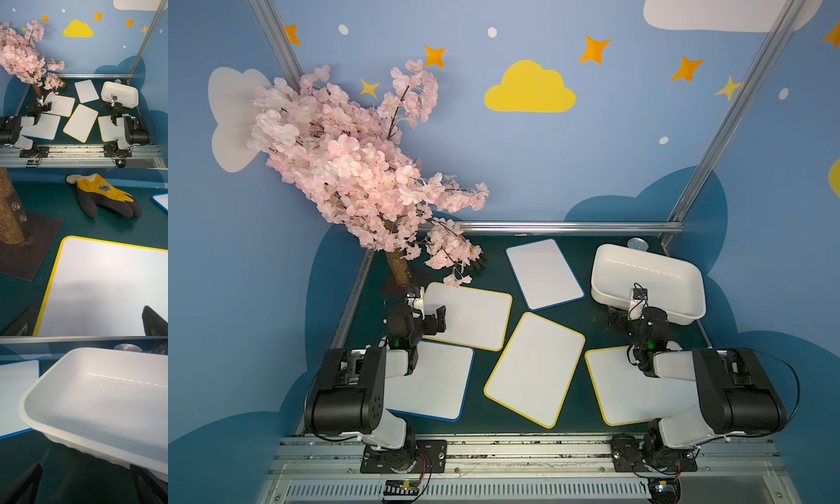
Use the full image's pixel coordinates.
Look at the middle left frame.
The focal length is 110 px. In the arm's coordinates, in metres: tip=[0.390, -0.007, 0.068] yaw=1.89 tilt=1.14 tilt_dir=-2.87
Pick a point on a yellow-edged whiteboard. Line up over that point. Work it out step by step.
Yellow-edged whiteboard: pixel (127, 284)
Going straight down, the gripper lands at: (84, 317)
Offset right in the picture ~ 0.066 m
Offset up in the picture ~ 0.041 m
Picture right, in the arm's axes = (cos(yaw), sin(yaw)) = (cos(1.89), sin(1.89)) = (-0.314, 0.949)
Picture up, in the arm's axes = (-sin(yaw), cos(yaw)) = (-0.949, -0.314)
Move = offset right * picture right + offset up * picture up = 0.066 * (-0.314, 0.949) + 0.041 * (-0.949, -0.314) = (-0.060, 0.050) m
Target = tip + move = (0.390, -0.007) + (-0.060, 0.050) = (0.330, 0.043) m
Distance to move = sqrt((-0.060)**2 + 0.050**2) = 0.078 m
Lined up to begin with (within 0.02 m)? 0.078 >= 0.02, so no
